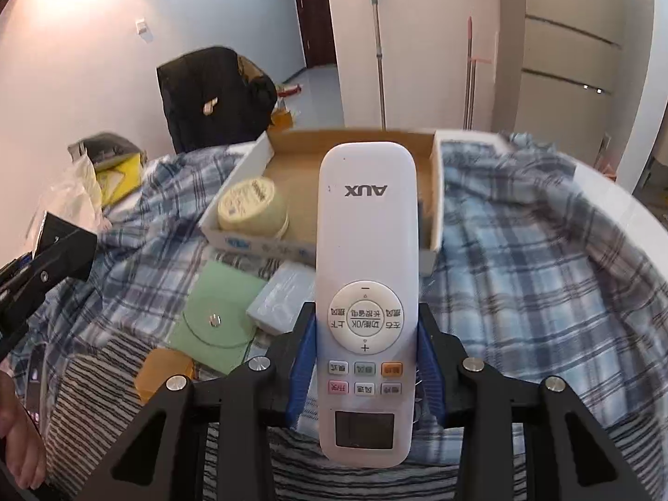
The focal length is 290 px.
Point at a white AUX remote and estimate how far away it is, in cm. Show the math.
Location: (367, 284)
Edges: (315, 304), (417, 304)
Size in pixels = 417 - 315 = 102 px
Actual size ≈ 3.9 cm
Distance from the camera = focal length · actual size / size in pixels = 290 · 3.9 / 102 = 11.1 cm
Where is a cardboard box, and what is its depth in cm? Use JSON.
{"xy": [290, 158], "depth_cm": 39.2}
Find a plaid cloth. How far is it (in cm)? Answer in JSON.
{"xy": [542, 288], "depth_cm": 22.7}
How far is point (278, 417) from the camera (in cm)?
6.3
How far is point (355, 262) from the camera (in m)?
0.108
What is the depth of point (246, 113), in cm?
130.2
